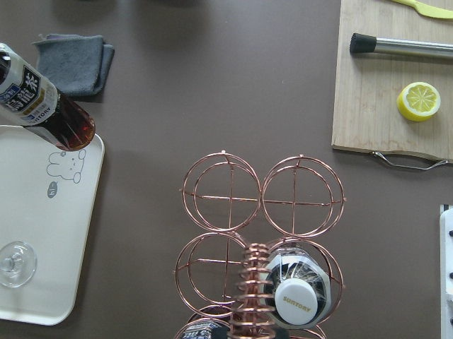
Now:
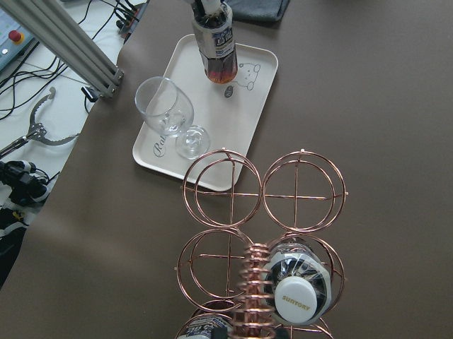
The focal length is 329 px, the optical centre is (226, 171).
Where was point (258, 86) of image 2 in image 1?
[86, 176]
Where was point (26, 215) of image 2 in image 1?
out of view
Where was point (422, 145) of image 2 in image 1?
[276, 210]
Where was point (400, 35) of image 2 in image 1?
[234, 88]
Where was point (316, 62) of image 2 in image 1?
[148, 135]
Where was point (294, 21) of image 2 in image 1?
[118, 90]
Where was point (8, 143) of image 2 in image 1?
out of view
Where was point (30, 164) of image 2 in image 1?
out of view
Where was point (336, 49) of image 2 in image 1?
[168, 115]
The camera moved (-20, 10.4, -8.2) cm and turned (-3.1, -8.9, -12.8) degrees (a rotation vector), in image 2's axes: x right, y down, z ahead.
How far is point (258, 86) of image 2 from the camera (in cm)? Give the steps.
In image 1: (86, 176)
Lens distortion: small
Without the rotation = (86, 176) rotated by (3.1, 8.9, 12.8) degrees = (146, 134)
Disparity in x = 146 - 258 = -112 px
Pixels from centre = 146 - 226 = -80 px
Depth = (focal length * move right - pixels from centre * move ahead) / disparity = (329 * (-20) - (-80) * (-8.2)) / (-112) = (-6580 - 656) / (-112) = -7236 / (-112) = 64.6 cm
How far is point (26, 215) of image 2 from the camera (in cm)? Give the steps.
In image 1: out of view, so can't triangulate
Depth: about 77.4 cm
